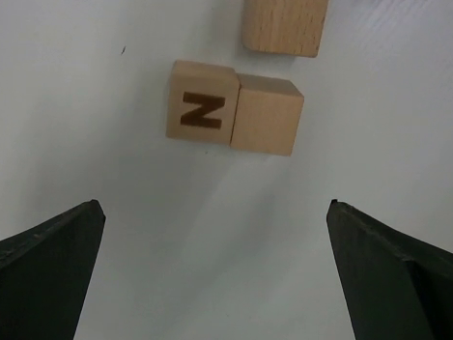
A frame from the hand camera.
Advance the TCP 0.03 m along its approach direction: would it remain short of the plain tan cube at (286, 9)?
yep

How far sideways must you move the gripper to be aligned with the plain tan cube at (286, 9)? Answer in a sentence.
It comes to 0.029 m right.

